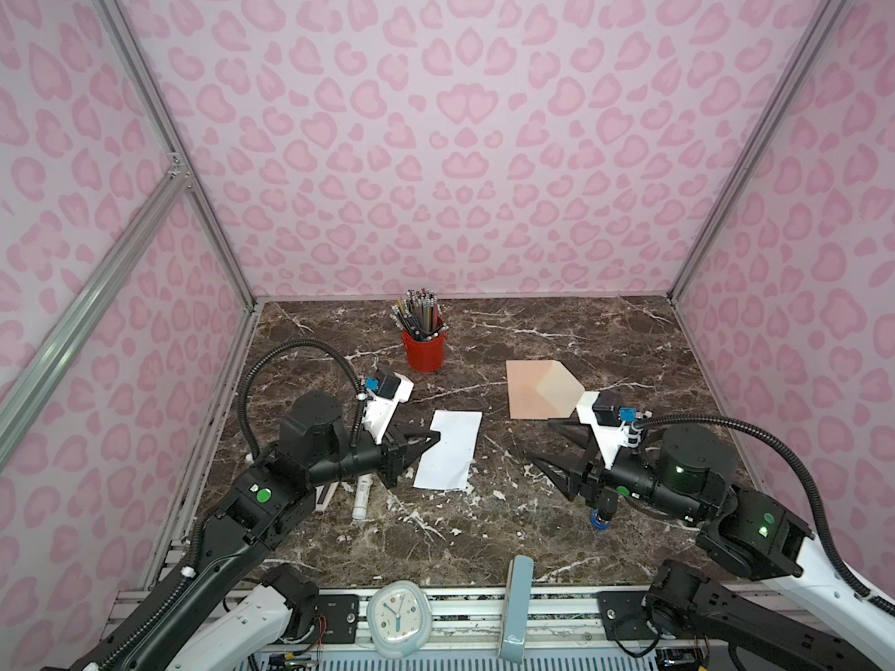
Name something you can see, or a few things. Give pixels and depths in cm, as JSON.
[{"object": "aluminium frame rail", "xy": [459, 619], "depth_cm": 75.9}, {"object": "white alarm clock", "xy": [400, 614], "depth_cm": 72.8}, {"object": "red pencil cup", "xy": [424, 360], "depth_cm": 107.9}]
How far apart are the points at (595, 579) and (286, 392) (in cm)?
74.5
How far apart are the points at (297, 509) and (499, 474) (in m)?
0.502
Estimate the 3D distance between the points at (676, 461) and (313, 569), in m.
0.651
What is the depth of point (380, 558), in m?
0.814
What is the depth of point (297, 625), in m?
0.653
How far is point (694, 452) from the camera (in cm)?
46.5
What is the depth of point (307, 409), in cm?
51.8
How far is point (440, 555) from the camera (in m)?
0.816
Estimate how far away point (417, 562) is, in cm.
81.0
